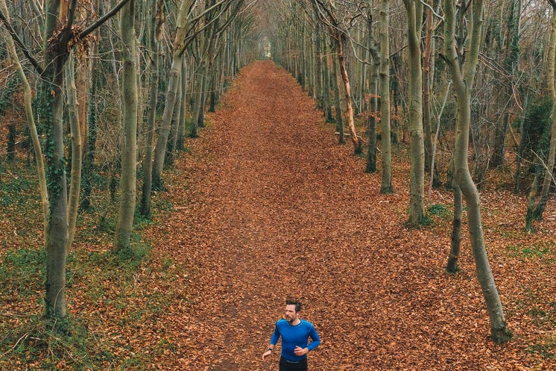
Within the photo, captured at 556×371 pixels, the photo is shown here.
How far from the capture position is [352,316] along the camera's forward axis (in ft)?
36.2

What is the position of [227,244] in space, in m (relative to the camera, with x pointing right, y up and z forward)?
(-1.34, -1.58, 15.16)

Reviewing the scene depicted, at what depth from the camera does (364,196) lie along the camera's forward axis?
1931 cm

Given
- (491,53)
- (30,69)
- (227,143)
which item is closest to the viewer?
(30,69)

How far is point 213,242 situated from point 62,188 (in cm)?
655

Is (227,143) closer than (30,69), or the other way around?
(30,69)

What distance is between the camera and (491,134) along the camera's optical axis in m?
20.4

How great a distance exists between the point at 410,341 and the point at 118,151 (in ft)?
32.6

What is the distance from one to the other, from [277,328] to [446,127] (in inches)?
757

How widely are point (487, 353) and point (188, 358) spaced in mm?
4879

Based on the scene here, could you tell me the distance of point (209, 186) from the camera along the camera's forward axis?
20681 millimetres

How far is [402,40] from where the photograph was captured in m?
25.2

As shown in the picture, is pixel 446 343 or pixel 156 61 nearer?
pixel 446 343

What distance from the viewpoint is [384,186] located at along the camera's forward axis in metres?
19.3

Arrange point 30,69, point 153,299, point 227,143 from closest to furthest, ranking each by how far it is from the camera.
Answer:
1. point 153,299
2. point 30,69
3. point 227,143

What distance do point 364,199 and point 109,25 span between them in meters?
9.59

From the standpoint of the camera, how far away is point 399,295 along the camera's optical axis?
11.7 meters

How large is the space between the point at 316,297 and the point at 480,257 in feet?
12.5

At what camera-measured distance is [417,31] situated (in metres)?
14.6

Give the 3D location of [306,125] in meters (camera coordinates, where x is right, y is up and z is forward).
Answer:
(1.72, 3.56, 33.97)

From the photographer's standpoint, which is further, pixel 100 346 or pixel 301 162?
pixel 301 162

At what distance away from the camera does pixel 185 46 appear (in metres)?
17.0

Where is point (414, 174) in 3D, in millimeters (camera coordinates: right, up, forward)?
(3635, 290, 15019)
